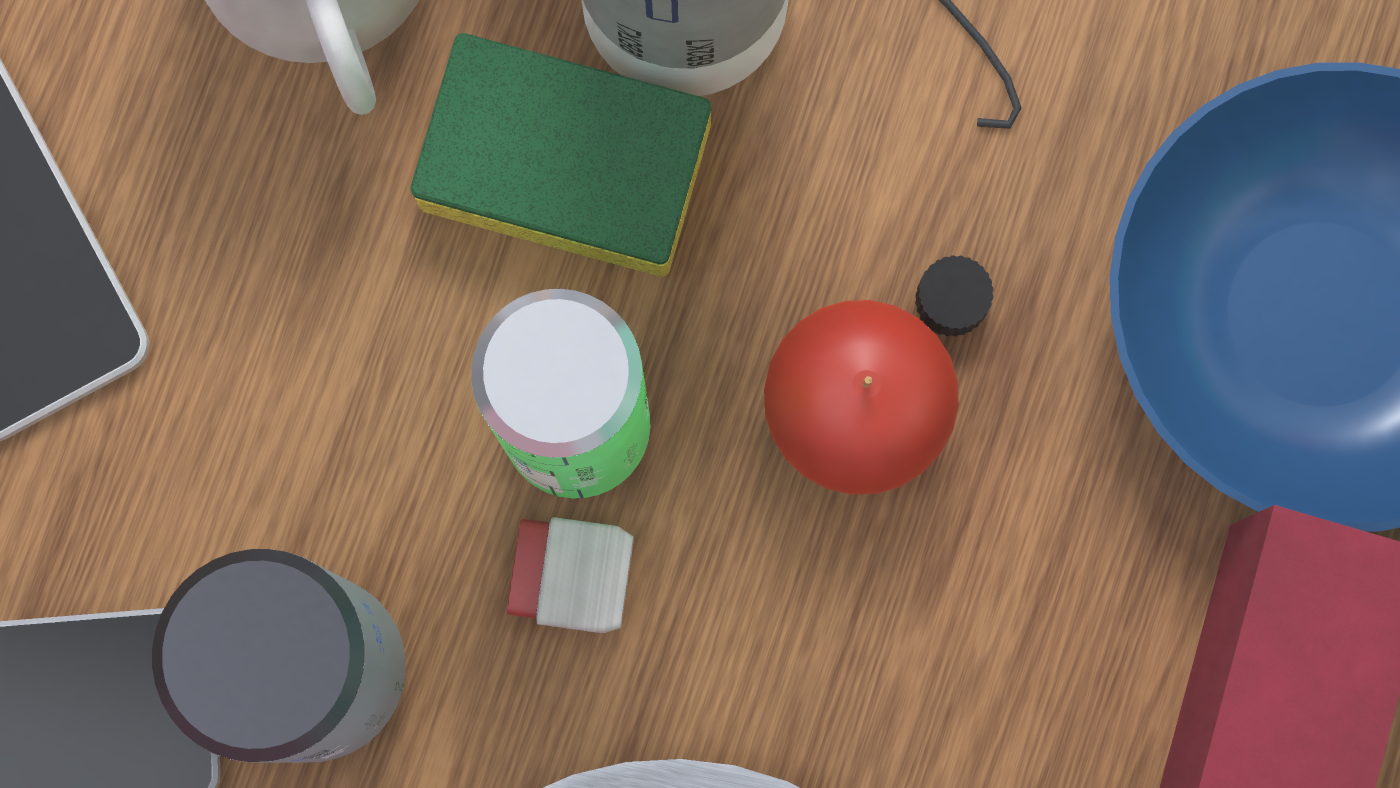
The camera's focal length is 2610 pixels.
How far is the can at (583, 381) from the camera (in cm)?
79.7
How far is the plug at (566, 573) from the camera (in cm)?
93.1
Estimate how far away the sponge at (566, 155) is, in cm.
92.5
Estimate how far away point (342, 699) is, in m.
0.804
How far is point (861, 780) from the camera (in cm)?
92.0
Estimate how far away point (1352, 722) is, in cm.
85.0
